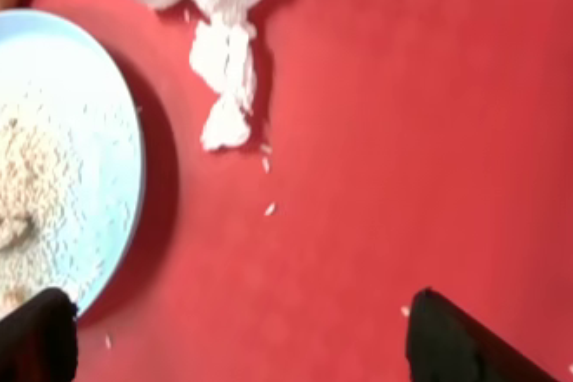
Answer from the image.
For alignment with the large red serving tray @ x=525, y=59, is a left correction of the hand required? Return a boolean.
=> false
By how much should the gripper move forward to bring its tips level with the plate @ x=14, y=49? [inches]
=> Roughly 9.5 inches.
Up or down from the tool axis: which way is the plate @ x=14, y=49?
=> Go down.
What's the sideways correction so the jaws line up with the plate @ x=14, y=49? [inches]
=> My estimate is 5.2 inches left.
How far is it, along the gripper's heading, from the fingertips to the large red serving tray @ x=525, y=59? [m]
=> That'd be 0.160 meters.
